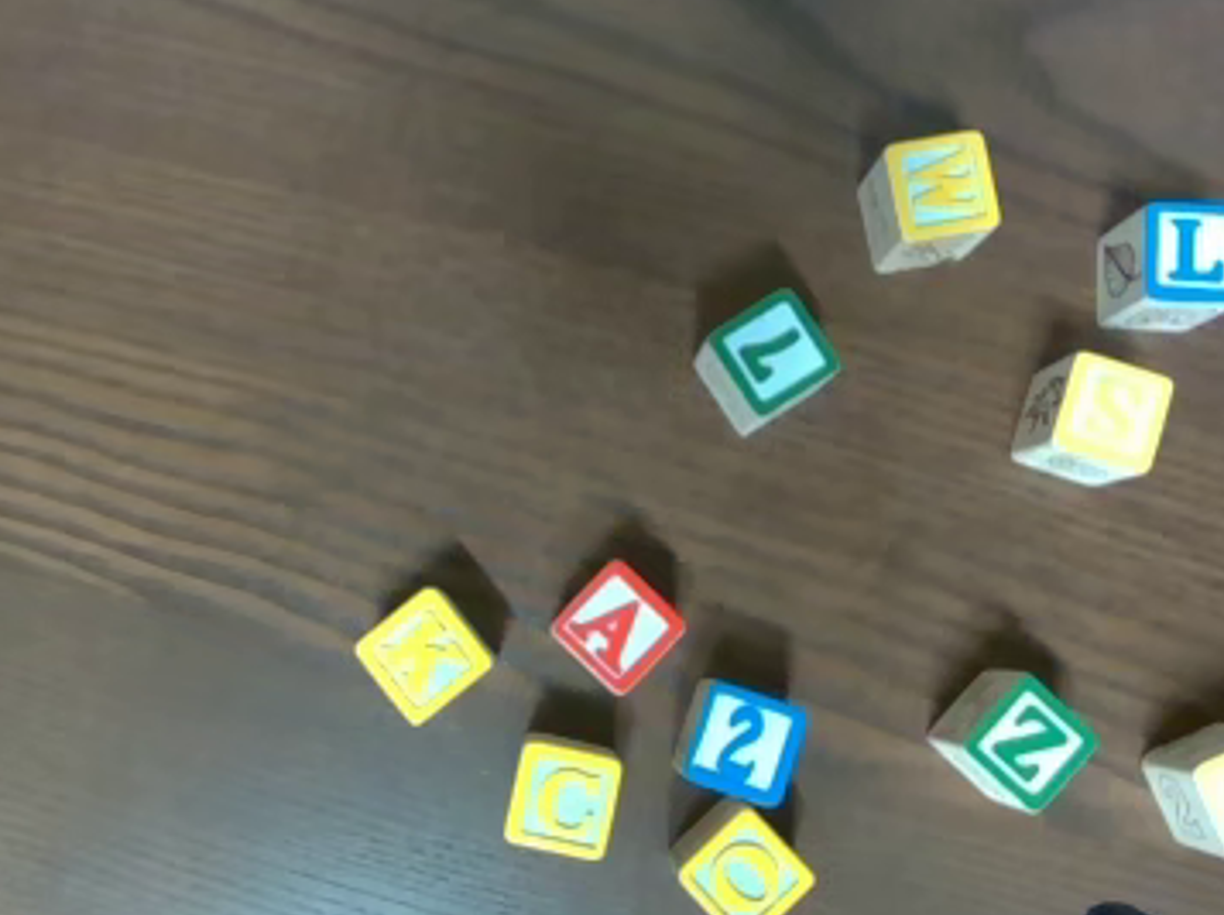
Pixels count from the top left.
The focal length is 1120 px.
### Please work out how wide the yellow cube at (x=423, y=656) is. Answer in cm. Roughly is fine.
3 cm

